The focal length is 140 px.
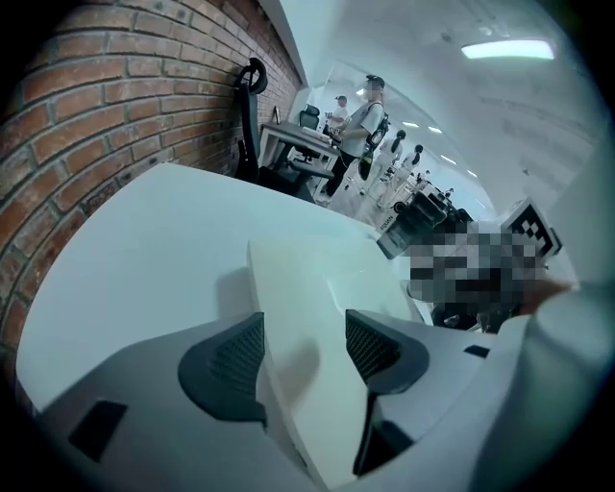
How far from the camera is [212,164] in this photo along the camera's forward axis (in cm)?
67.7

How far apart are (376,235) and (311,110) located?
276.8cm

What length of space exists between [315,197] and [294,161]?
39.14 inches

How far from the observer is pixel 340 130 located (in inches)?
51.60

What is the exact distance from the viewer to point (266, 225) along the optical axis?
0.287 metres

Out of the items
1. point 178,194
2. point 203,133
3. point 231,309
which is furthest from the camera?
point 203,133

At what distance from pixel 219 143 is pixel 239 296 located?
2.857ft

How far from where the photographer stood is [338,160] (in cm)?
154.6

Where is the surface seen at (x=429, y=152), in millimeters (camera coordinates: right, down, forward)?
(3362, -2496, 2876)

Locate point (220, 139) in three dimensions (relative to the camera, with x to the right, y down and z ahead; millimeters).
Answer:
(-472, -571, 631)

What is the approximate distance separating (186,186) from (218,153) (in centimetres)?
60.9

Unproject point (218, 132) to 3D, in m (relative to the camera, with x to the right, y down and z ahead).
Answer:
(-0.456, -0.580, 0.579)

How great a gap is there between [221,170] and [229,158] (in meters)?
0.111

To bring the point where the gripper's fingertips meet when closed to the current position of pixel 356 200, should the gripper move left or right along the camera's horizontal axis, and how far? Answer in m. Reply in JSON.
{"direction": "right", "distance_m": 0.992}

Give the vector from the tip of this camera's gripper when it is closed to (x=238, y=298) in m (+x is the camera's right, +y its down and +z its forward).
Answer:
(-0.099, 0.021, 0.070)

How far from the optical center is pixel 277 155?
7.574 ft

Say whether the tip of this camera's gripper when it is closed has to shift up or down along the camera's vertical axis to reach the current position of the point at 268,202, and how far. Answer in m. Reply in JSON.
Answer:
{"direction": "up", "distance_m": 0.152}

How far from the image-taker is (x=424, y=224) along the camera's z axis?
0.888 feet

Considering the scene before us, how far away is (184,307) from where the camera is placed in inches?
5.56

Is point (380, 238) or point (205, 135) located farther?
point (205, 135)

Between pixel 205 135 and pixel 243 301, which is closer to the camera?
pixel 243 301

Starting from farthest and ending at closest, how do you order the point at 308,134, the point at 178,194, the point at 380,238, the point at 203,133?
1. the point at 308,134
2. the point at 203,133
3. the point at 380,238
4. the point at 178,194

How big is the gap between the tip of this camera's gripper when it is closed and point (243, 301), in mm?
118

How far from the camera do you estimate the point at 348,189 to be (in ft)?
9.472

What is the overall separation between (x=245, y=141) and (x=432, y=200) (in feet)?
2.451

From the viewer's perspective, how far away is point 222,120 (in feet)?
1.818
